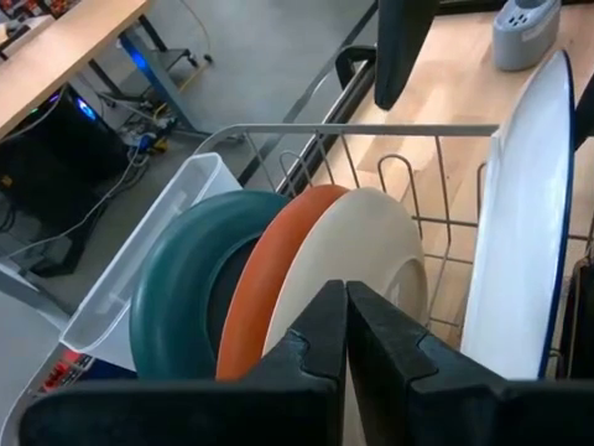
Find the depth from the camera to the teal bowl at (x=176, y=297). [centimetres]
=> 25.7 cm
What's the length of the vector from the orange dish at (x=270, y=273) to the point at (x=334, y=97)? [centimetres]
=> 204.6 cm
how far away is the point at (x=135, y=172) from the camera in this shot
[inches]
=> 93.3 in
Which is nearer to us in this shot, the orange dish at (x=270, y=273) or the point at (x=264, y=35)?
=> The orange dish at (x=270, y=273)
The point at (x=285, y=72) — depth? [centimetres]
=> 245.2 cm
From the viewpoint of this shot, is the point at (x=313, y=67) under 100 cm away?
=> No
